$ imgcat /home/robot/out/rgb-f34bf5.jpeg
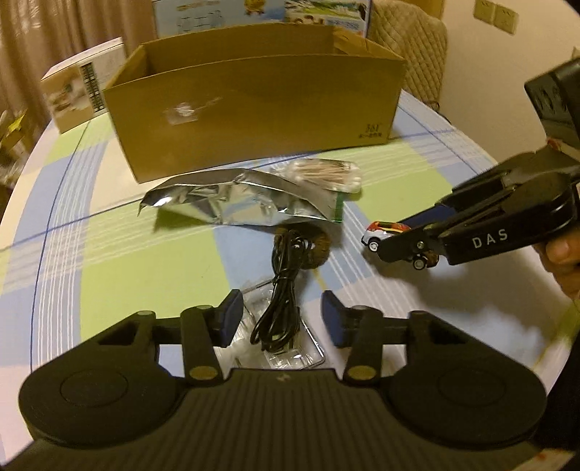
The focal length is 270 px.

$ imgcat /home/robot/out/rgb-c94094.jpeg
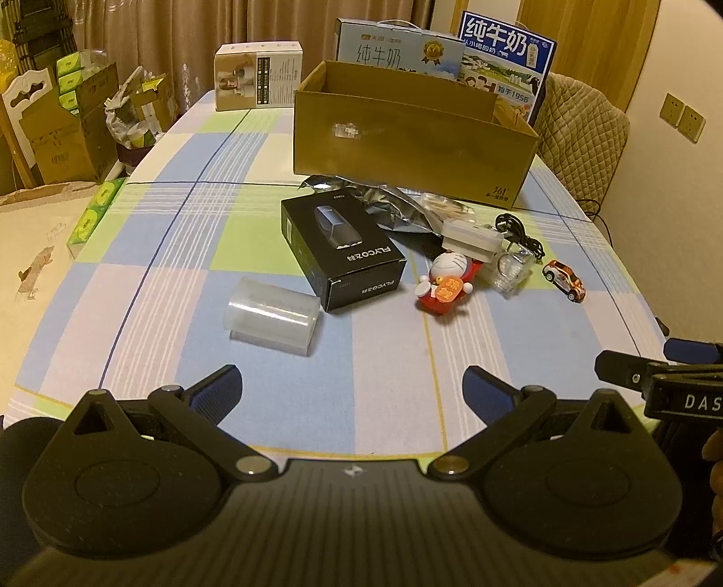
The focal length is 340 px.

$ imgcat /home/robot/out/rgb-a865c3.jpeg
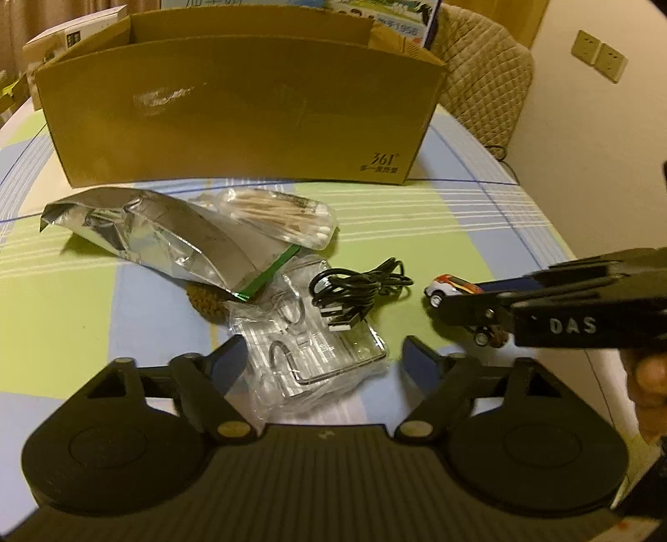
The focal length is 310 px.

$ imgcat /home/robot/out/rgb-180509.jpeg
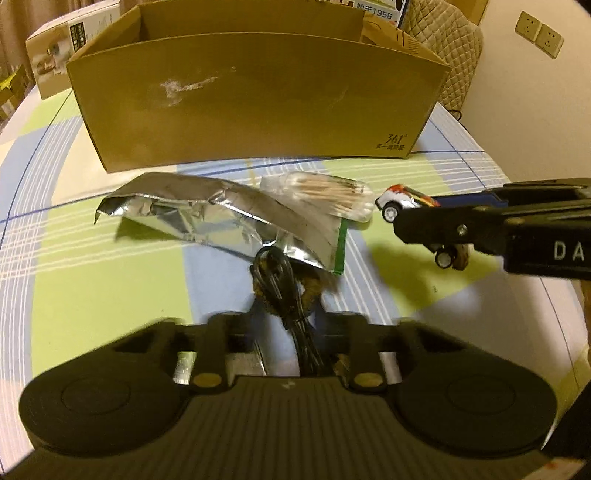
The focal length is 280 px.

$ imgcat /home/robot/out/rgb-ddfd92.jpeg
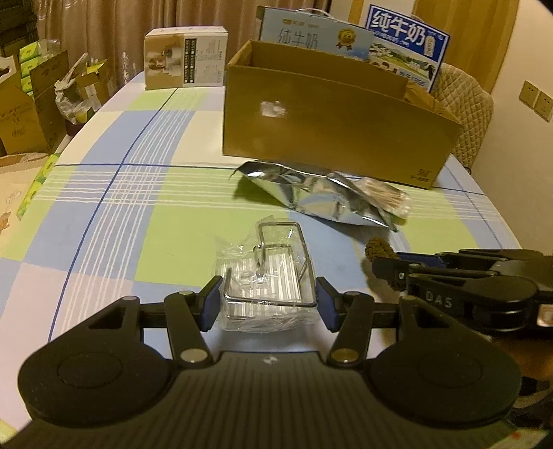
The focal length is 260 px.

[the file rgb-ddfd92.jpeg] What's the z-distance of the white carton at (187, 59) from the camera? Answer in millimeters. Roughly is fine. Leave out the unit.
452

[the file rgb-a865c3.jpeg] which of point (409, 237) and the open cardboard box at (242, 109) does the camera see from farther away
point (409, 237)

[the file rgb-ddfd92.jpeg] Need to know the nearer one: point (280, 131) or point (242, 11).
point (280, 131)

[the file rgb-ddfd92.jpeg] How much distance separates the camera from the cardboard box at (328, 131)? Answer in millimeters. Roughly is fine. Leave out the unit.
305

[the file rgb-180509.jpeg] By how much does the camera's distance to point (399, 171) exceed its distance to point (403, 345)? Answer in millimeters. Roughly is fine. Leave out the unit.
204

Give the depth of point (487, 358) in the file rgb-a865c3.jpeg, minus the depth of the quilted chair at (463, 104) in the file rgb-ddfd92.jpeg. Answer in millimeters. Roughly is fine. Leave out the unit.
-456

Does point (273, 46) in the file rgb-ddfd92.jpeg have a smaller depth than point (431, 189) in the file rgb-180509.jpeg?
No.

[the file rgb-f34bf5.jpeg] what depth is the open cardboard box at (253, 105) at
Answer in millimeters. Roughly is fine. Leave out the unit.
254

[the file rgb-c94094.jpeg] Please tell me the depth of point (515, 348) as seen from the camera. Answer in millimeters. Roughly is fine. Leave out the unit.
301

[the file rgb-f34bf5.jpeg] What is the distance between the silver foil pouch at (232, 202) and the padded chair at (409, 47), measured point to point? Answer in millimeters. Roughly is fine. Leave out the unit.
824

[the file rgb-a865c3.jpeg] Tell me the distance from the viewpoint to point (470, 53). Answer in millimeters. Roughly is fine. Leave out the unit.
554

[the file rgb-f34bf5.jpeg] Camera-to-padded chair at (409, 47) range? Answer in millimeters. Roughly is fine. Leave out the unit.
643

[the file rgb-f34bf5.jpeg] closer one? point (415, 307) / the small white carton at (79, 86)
point (415, 307)

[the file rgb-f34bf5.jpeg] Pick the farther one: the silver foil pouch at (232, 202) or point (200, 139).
point (200, 139)

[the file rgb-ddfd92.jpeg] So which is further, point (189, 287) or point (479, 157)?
point (479, 157)

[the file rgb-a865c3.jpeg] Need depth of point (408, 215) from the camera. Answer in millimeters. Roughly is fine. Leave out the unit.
267

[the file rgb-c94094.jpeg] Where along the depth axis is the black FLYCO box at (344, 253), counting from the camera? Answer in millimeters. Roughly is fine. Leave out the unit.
296

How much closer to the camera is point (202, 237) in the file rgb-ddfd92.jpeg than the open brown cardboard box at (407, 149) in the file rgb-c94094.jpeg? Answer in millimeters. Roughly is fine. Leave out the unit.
171

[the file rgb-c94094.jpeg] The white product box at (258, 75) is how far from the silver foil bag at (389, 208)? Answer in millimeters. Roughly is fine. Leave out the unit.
453

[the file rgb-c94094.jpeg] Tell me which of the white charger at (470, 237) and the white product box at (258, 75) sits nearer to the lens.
white charger

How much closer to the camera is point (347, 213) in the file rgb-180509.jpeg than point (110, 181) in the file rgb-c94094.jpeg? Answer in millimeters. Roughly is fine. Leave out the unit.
504

